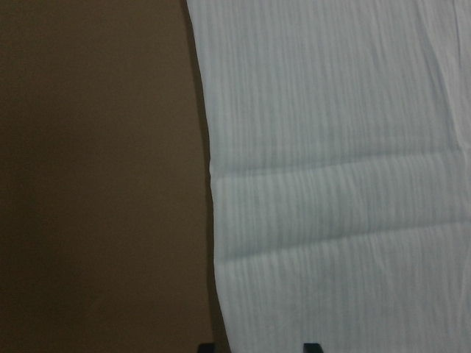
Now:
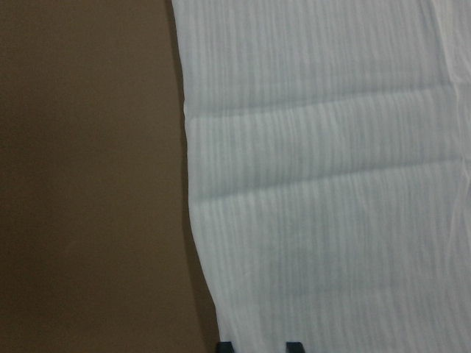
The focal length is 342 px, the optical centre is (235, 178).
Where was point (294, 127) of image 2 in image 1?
[315, 188]
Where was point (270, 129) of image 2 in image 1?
[292, 190]
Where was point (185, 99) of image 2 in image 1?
[211, 159]
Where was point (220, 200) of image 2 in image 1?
[244, 260]
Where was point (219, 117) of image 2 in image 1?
[244, 177]
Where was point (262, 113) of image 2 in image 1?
[284, 174]
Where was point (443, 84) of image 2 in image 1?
[452, 148]
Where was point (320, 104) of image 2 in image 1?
[338, 166]
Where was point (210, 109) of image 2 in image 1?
[235, 170]
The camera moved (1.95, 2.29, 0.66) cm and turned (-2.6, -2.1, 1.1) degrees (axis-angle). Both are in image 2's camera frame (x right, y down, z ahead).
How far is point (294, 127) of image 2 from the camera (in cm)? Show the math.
In image 1: (315, 188)
Lens distortion: small
With the camera's turn undone = (315, 188) rotated by (2.6, 2.1, -1.1) degrees = (328, 171)
Shift in y = 171 - 127 = 44 px
Pixels from centre = 171 - 178 = -7 px
Depth = (focal length · move down - pixels from centre · move ahead) / shift = (342 · 2.29 - (-7) · 0.66) / 44 = (783.18 - (-4.62)) / 44 = 787.8 / 44 = 17.9 cm
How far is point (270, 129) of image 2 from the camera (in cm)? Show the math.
In image 1: (292, 190)
Lens distortion: small
With the camera's turn undone = (292, 190) rotated by (2.6, 2.1, -1.1) degrees = (305, 173)
Shift in y = 173 - 129 = 44 px
Pixels from centre = 173 - 178 = -5 px
Depth = (focal length · move down - pixels from centre · move ahead) / shift = (342 · 2.29 - (-5) · 0.66) / 44 = (783.18 - (-3.3)) / 44 = 786.48 / 44 = 17.9 cm
